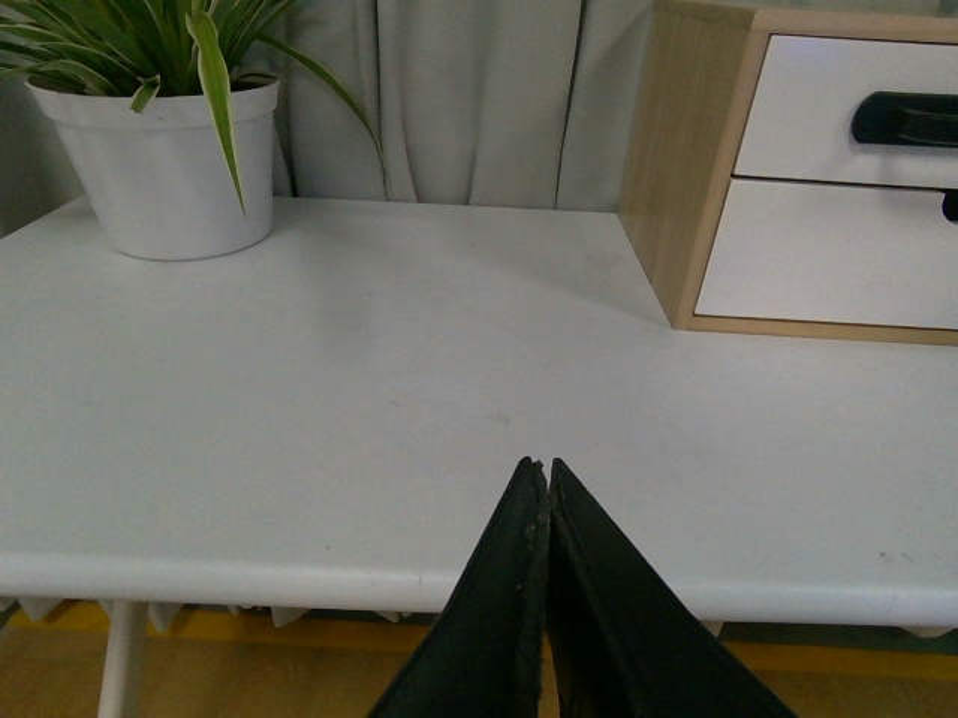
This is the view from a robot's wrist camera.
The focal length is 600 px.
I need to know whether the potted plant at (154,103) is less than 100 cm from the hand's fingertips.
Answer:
Yes.
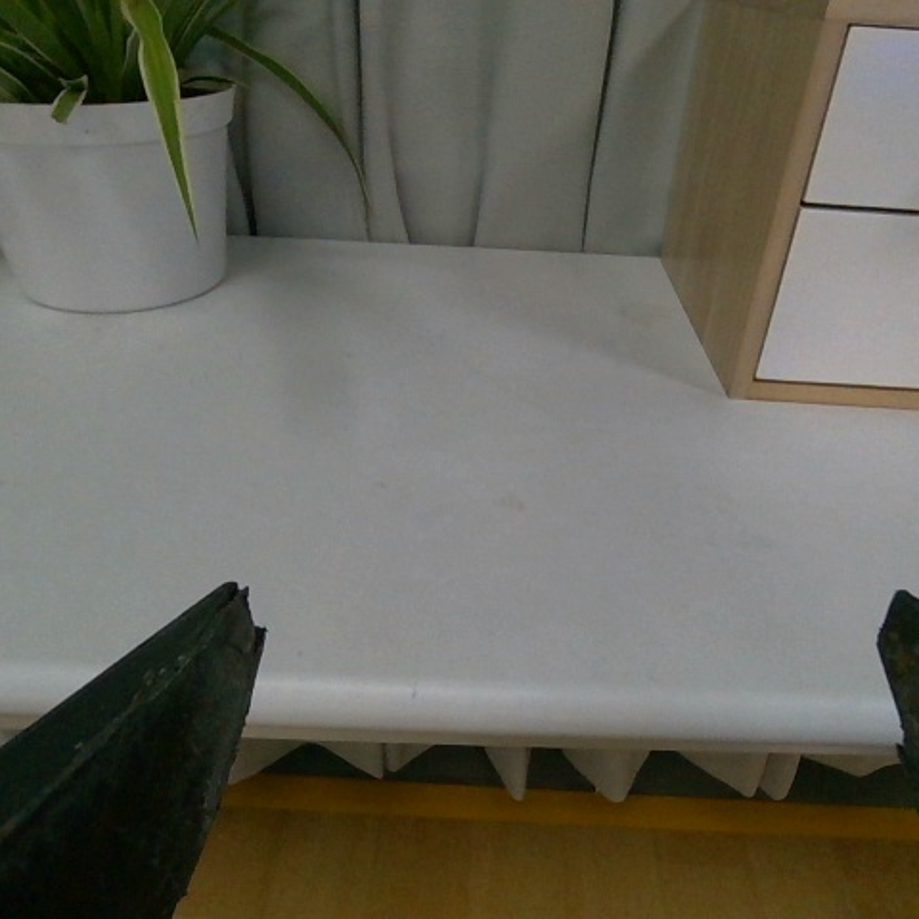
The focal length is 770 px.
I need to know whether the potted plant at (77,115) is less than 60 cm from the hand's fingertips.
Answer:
Yes.
